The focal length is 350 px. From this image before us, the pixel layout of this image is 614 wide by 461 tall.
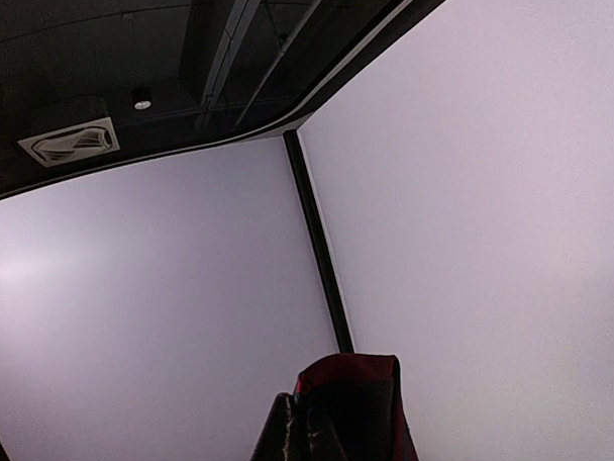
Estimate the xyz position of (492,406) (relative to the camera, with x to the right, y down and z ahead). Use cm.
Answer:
(33.1, 31.1, 50.0)

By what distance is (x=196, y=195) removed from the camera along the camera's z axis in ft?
2.67

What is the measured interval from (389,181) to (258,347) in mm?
521

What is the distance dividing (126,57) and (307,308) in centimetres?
292.1

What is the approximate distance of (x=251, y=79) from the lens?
10.991ft

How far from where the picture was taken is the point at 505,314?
1.497 ft

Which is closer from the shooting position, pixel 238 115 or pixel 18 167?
pixel 18 167

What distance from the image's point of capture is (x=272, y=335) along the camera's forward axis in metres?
0.86

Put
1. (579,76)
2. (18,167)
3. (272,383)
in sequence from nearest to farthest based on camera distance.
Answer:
(579,76)
(272,383)
(18,167)

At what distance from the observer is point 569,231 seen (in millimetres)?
340

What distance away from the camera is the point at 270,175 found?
2.946 ft

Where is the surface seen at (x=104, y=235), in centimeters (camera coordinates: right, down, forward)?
(-47.5, 1.1, 71.8)

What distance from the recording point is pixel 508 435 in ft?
1.53

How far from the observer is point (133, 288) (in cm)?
73.5

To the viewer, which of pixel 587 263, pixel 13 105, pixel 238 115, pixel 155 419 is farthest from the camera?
pixel 238 115

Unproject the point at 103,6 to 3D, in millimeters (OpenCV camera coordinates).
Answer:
(-1536, -1711, 1934)

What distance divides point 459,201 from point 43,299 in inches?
35.05

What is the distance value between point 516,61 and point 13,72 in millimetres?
3251

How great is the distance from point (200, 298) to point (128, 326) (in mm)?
190

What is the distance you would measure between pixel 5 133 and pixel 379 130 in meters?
3.43

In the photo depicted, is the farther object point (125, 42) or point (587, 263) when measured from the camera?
point (125, 42)

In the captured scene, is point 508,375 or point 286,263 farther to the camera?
point 286,263

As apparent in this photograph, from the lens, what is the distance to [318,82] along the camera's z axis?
10.348 ft
